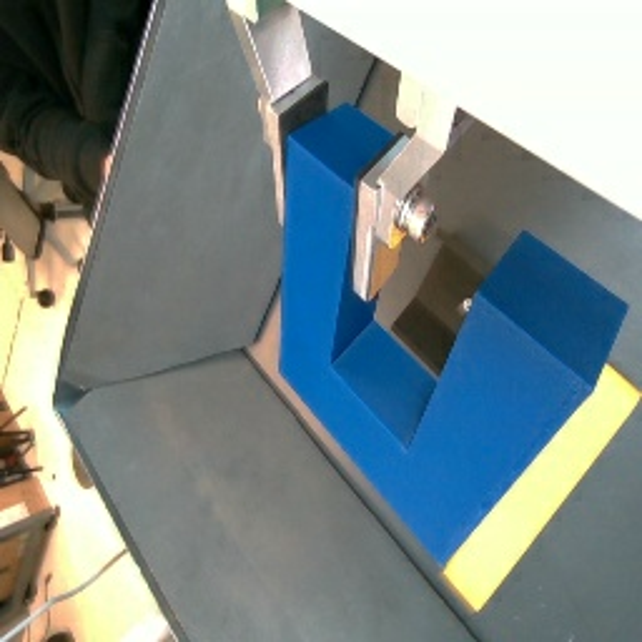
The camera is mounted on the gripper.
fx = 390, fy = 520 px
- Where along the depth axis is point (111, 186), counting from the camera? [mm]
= 391
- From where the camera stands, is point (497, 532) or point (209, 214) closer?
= point (497, 532)
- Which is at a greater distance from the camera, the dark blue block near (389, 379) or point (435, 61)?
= dark blue block near (389, 379)
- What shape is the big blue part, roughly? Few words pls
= like a U or V
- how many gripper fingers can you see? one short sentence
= There are two gripper fingers.
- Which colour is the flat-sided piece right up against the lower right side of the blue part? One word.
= yellow
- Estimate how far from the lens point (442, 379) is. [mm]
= 120
